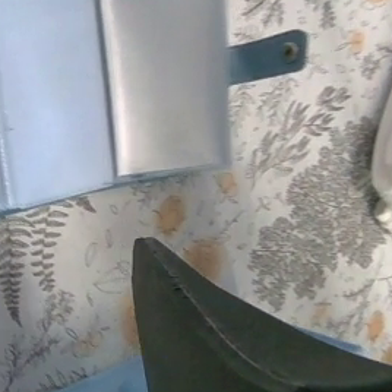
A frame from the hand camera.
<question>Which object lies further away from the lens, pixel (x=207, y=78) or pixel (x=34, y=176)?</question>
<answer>Pixel (x=207, y=78), by depth.</answer>
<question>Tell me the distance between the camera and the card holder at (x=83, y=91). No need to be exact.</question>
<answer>29 centimeters from the camera.</answer>
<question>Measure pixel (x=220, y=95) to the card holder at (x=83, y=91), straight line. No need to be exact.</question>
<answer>They're about 8 centimeters apart.</answer>
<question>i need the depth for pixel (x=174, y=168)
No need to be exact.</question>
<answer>Roughly 33 centimeters.</answer>
